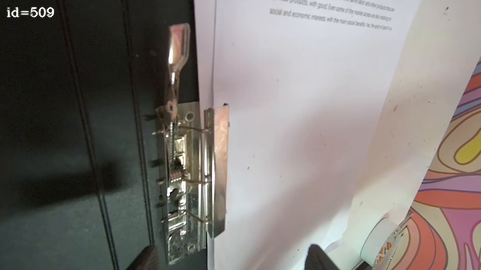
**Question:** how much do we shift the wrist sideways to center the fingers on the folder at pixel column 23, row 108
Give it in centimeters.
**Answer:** left by 6.9 cm

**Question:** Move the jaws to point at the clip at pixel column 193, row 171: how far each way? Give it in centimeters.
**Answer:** left by 1.7 cm; up by 1.4 cm

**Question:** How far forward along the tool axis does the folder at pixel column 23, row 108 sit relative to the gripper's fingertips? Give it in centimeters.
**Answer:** 1.2 cm

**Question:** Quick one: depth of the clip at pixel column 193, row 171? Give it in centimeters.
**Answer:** 12.5 cm

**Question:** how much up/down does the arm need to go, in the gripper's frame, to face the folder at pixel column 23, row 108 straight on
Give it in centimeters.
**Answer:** up by 6.0 cm

